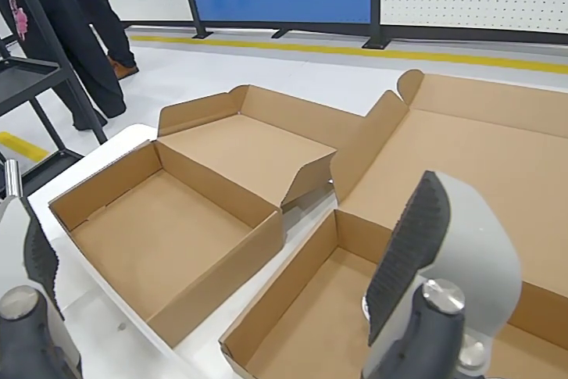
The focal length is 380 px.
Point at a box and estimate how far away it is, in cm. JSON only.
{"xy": [169, 232], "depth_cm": 56.1}
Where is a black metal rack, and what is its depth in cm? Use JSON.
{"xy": [6, 83], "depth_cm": 82.1}
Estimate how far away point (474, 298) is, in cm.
7.7
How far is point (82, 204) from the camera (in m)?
0.622
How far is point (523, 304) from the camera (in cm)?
33.6
